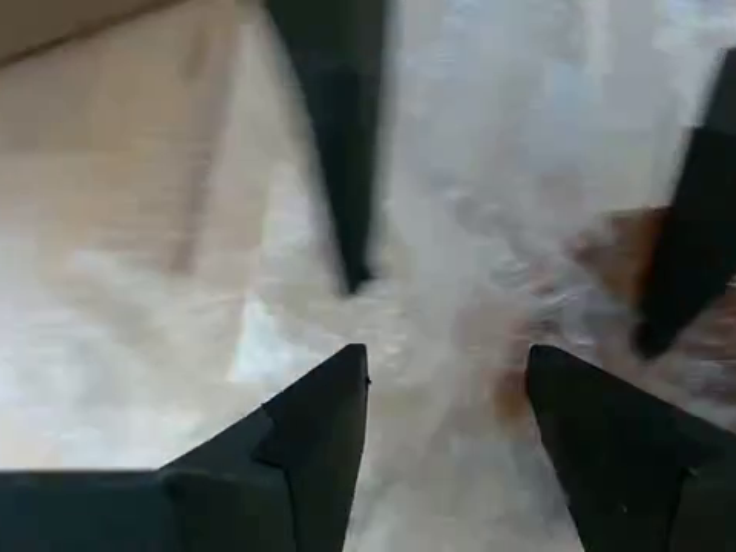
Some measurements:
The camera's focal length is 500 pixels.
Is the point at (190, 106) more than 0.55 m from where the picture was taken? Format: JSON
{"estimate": false}
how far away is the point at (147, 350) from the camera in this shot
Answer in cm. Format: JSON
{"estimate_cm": 22.7}
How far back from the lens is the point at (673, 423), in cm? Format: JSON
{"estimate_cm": 6.5}
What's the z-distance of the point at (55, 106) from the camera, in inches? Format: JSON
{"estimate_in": 10.1}
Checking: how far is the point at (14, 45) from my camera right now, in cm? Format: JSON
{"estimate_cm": 26.2}
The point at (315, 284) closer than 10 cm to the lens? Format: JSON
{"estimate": false}
